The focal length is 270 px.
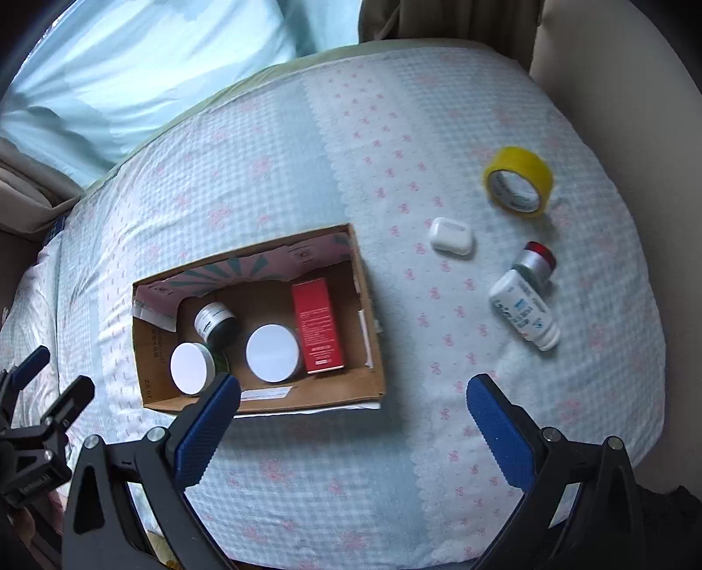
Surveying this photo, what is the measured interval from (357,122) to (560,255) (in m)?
0.386

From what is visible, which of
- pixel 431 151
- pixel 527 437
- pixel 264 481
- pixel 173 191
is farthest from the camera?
pixel 173 191

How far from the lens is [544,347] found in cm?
27.3

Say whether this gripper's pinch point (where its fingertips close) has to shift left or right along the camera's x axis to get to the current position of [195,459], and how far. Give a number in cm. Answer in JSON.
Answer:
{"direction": "left", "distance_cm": 5.2}

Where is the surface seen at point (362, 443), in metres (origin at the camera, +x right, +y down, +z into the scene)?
(0.014, 0.183, 0.311)

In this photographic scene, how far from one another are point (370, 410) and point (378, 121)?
1.444 feet

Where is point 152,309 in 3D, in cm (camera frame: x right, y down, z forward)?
(-28.8, 1.4, 31.2)

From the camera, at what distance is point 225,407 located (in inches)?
3.73

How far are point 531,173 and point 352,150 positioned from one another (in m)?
0.264

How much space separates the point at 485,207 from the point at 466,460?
34.6 cm

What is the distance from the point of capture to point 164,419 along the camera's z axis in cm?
35.6

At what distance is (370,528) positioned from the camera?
0.280m

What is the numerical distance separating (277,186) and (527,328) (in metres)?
0.405

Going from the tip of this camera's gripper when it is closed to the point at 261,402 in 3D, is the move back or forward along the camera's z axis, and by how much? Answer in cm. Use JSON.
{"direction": "forward", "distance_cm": 12.7}

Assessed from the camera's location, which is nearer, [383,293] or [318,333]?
[318,333]

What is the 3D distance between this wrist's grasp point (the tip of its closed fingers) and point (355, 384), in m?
0.146

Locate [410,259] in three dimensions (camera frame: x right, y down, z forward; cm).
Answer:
(7.6, -5.2, 34.1)

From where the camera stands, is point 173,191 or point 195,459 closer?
point 195,459

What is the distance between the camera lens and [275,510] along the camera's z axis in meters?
0.304

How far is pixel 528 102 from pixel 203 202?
66.4cm

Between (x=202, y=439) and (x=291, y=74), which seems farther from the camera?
(x=291, y=74)

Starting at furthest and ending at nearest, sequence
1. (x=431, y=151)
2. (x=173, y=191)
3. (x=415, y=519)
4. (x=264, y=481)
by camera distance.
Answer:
(x=173, y=191), (x=431, y=151), (x=264, y=481), (x=415, y=519)

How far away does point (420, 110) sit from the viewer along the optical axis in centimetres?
37.0

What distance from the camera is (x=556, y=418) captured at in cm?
26.4

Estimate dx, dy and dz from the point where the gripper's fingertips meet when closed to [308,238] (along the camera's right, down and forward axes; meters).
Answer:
(-0.044, -0.099, 0.138)

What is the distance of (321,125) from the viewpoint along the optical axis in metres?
0.392

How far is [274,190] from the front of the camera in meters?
0.382
